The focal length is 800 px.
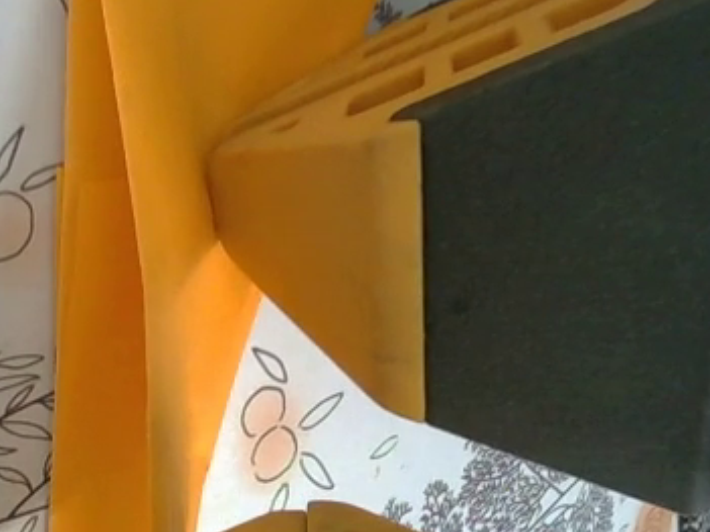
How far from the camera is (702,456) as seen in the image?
0.287ft

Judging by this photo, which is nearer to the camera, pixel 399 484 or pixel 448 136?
pixel 448 136

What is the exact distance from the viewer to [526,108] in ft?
0.238

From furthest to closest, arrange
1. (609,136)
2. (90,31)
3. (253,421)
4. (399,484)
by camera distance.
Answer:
(399,484)
(253,421)
(90,31)
(609,136)

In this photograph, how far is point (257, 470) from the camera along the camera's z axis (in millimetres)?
127

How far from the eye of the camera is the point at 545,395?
8.6 centimetres

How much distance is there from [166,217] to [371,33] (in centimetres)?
5.3

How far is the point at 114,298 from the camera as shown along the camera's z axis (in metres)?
0.101

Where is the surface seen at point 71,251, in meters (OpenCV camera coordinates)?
(-0.035, -0.002, 0.097)

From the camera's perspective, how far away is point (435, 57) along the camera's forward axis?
9.1 cm

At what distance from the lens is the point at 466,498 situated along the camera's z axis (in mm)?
172

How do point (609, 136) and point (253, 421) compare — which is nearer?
point (609, 136)

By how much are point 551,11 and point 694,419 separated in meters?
0.046

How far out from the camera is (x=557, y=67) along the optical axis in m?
0.071

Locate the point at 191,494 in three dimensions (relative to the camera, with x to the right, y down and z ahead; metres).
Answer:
(-0.024, 0.033, 0.115)

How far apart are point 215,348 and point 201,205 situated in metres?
0.022

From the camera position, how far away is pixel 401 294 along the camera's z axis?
83 millimetres

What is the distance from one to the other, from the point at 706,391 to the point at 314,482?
73mm

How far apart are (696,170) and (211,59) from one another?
0.063 m

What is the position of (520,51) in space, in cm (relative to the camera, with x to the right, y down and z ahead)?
(1.6, -2.1, 7.7)

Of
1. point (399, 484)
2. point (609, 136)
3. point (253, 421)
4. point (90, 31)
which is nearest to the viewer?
point (609, 136)

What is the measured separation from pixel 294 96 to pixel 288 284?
28 millimetres
